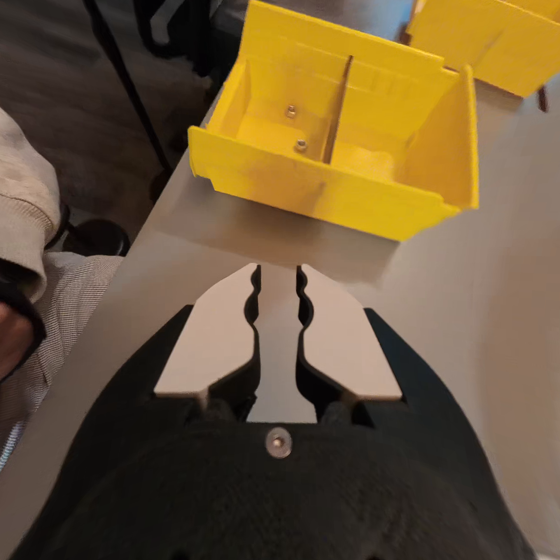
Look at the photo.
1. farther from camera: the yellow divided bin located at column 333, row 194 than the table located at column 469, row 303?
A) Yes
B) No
B
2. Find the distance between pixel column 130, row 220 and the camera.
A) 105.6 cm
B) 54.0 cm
A
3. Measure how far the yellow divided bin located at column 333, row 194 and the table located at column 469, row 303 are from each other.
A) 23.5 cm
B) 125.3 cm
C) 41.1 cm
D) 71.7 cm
A
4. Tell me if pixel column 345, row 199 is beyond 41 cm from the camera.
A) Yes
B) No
B
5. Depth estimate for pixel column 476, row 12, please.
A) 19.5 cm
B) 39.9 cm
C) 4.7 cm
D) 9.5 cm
B
